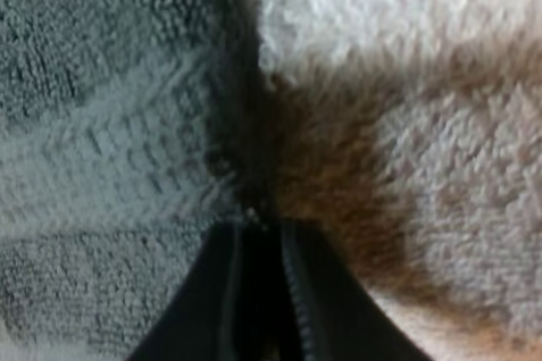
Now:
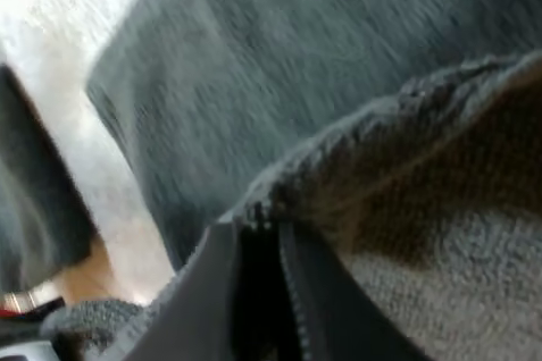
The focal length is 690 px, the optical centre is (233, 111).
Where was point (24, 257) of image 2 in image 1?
out of view
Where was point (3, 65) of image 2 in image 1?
out of view
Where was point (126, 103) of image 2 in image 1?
out of view
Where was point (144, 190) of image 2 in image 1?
out of view
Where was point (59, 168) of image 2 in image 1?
out of view
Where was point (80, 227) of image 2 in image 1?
out of view
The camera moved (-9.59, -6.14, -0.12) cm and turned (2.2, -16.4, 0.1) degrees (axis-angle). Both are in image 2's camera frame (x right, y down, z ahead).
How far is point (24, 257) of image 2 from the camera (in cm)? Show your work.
In image 1: out of view, so can't triangulate
Estimated depth ≈ 48.1 cm
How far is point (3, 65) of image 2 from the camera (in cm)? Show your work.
In image 1: out of view, so can't triangulate
Estimated depth ≈ 46.7 cm
